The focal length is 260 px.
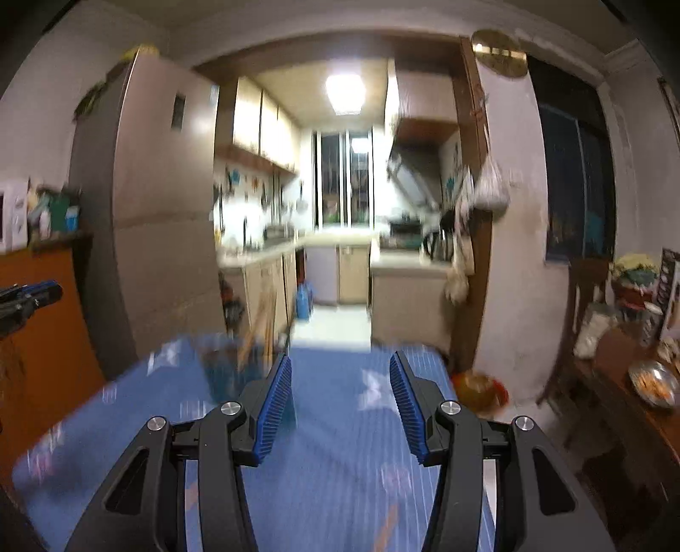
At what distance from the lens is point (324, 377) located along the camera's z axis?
0.548 m

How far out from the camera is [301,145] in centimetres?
302.8

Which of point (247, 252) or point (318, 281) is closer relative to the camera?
point (247, 252)

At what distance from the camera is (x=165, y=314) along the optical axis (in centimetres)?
84.9

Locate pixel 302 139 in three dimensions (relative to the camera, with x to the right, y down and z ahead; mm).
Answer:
(-479, -1968, 3006)

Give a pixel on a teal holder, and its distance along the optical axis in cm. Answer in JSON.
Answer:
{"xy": [238, 370], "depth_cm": 35.0}

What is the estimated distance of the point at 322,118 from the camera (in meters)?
2.744

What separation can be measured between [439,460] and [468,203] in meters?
1.281

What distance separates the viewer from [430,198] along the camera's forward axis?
187.1cm

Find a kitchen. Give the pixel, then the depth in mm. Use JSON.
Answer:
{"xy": [340, 212], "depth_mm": 3364}

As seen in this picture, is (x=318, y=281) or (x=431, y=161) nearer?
(x=431, y=161)

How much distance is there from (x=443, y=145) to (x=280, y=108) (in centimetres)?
173.6

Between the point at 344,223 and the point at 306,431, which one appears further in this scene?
the point at 344,223

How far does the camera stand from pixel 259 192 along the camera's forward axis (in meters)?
2.869

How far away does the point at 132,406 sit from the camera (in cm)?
38.2

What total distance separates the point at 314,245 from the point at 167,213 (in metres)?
2.167

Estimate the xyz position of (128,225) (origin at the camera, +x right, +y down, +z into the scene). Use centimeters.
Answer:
(-70.1, -21.2, 64.5)

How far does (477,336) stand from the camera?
47.41 inches

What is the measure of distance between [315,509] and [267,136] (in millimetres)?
2548
